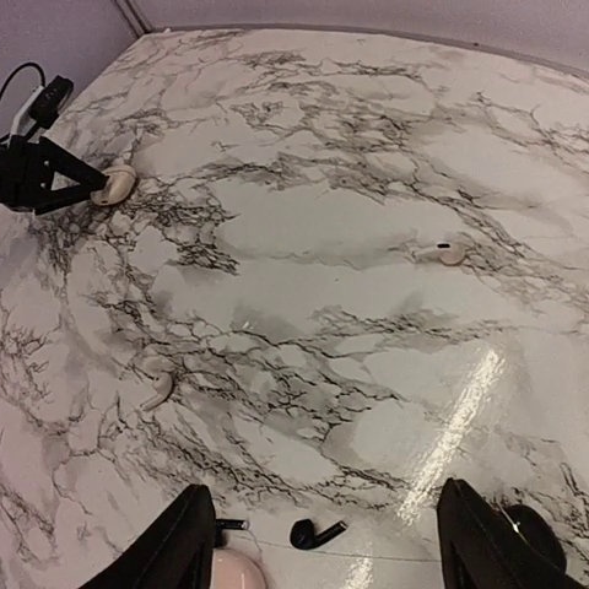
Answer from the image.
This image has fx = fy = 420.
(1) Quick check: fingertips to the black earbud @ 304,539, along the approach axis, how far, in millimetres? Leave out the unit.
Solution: 64
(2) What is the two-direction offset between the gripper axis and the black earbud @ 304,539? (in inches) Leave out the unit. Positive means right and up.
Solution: [-0.4, -4.9]
